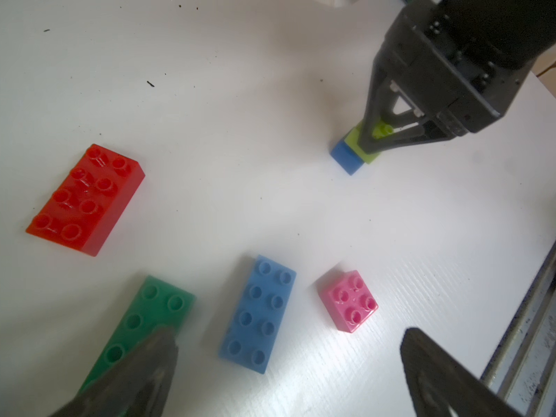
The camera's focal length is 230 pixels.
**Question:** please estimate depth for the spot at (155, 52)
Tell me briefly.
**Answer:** 8.8 in or so.

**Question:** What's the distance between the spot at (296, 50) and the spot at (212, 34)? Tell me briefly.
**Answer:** Looks like 3.7 in.

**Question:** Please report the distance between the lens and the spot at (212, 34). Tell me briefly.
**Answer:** Maybe 9.8 in.

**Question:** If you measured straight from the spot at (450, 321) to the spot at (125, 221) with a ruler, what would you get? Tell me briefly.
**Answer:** ~11.3 in

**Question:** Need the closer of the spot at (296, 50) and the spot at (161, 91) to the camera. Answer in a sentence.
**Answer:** That would be the spot at (161, 91).

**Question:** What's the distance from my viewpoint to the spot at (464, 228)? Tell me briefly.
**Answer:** Around 9.8 in.

